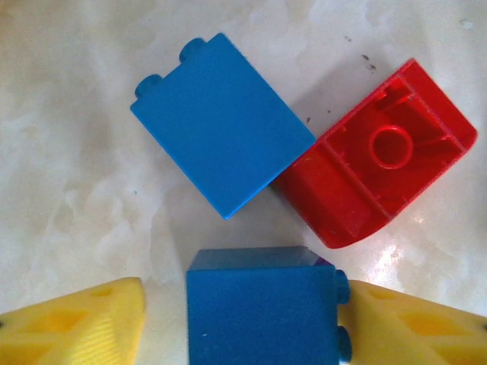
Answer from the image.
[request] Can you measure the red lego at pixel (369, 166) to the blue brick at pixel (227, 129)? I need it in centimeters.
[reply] Estimated: 4.5 centimeters.
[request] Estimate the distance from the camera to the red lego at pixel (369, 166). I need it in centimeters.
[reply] It's about 8.9 centimeters away.
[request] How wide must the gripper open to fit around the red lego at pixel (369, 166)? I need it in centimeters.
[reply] Around 3.1 centimeters across.
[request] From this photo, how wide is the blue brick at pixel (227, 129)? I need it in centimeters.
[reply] About 3.8 centimeters, judging by the image.
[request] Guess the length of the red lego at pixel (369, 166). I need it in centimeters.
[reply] close to 5.9 centimeters
